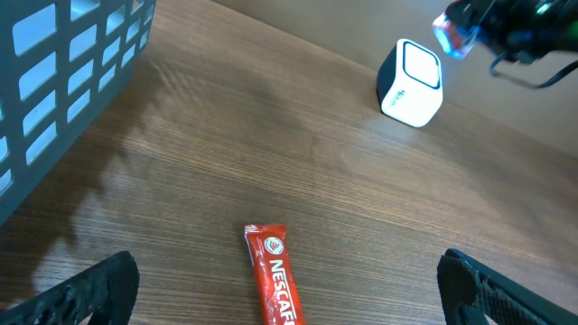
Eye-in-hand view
Q: Which of the point at (x=86, y=14) and the point at (x=168, y=117) is at the greater distance from the camera?
A: point at (x=168, y=117)
Q: Determine the distance from the point at (x=232, y=42) to the point at (x=86, y=14). [millimetres] Leave out the unit.
A: 308
Q: Say whether the point at (x=141, y=232) sits closer to the lens than the point at (x=232, y=42) does. Reply YES or NO.
A: YES.
